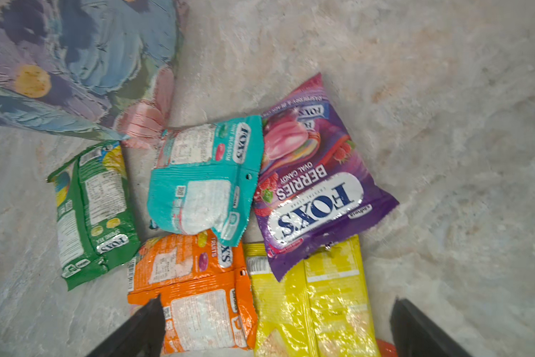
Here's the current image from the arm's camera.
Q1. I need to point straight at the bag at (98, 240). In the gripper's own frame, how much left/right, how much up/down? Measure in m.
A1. Move 0.225 metres to the left and 0.117 metres down.

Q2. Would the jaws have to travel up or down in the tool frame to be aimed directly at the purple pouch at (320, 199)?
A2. Shift down.

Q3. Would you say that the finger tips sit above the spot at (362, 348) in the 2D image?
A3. Yes.

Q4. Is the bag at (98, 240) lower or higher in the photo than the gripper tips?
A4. In the photo, the bag at (98, 240) appears higher than the gripper tips.

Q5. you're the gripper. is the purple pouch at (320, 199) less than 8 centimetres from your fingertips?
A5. no

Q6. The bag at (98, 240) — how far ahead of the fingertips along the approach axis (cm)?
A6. 17.9 centimetres in the pointing direction.

